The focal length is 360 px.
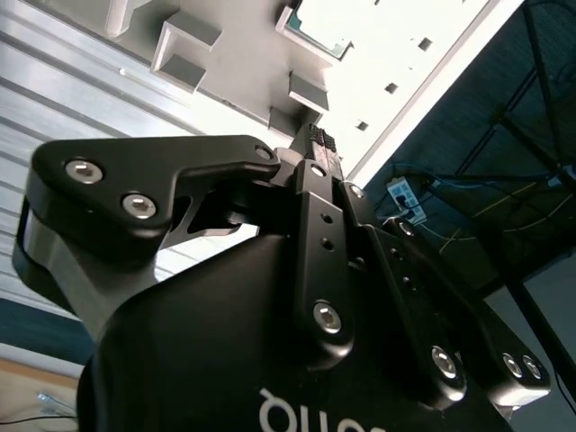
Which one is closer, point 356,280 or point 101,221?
point 101,221

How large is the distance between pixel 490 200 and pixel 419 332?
1.477m

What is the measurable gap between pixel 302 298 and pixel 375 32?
25.7cm

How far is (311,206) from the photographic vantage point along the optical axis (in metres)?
0.100

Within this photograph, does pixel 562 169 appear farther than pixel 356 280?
Yes

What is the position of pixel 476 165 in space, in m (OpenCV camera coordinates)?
(0.688, -0.179, 1.281)

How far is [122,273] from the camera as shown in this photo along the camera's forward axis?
0.244ft

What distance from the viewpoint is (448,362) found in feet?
0.249

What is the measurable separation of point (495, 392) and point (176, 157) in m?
0.101

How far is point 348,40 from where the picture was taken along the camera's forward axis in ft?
0.833

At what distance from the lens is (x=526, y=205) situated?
4.484ft

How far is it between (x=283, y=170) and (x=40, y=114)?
0.984 ft

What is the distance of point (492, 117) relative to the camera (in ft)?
3.832

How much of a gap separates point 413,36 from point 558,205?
1.457m

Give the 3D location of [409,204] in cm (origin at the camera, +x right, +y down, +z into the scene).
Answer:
(48.4, -3.9, 139.5)

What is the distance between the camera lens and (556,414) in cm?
126.3

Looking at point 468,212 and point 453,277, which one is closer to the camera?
point 453,277

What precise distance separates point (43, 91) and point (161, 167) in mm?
296

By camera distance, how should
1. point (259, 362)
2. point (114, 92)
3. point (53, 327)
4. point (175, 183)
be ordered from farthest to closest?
1. point (53, 327)
2. point (114, 92)
3. point (175, 183)
4. point (259, 362)

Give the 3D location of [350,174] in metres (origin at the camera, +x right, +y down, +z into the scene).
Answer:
(0.064, -0.040, 0.353)

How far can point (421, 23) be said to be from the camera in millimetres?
265

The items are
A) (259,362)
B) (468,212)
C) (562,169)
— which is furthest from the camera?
(468,212)

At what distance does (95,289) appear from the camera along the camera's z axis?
0.069 metres
